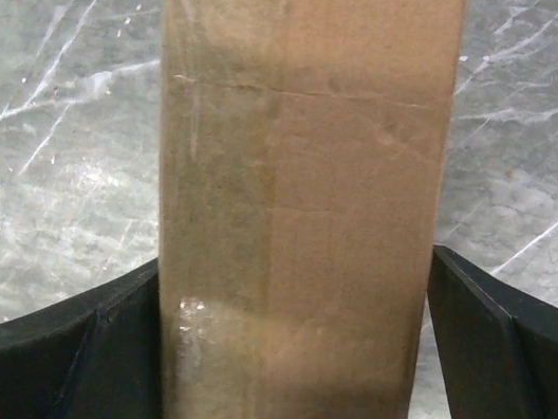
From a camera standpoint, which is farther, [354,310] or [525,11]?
[525,11]

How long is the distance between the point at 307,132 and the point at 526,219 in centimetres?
23.0

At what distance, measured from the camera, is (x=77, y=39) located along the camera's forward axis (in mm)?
282

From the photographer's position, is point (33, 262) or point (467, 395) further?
point (33, 262)

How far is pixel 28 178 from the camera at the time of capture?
311 mm

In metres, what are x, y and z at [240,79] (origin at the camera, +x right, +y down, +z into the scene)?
(-0.008, -0.027, 0.097)

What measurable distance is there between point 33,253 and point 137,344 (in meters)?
0.253

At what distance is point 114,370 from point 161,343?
0.022m

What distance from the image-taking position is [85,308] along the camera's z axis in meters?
0.097

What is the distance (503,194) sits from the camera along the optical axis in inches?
10.61

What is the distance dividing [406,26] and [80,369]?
90 mm

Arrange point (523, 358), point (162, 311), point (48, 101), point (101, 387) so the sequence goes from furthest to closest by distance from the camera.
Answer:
point (48, 101)
point (162, 311)
point (101, 387)
point (523, 358)

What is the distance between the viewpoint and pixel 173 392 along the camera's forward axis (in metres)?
0.117

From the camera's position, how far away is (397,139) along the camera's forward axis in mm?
98

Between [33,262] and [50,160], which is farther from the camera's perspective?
[33,262]

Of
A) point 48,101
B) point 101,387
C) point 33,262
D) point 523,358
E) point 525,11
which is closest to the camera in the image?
point 523,358

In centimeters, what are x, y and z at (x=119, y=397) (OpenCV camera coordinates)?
(-3.3, 3.9, 10.0)

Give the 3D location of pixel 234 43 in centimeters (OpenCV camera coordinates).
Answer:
(-0.9, -3.4, 9.6)

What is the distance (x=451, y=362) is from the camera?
114 mm

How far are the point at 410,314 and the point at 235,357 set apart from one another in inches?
1.70

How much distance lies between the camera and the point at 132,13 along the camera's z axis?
10.75 inches

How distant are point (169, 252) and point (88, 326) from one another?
0.084 feet

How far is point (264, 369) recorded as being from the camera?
0.363ft
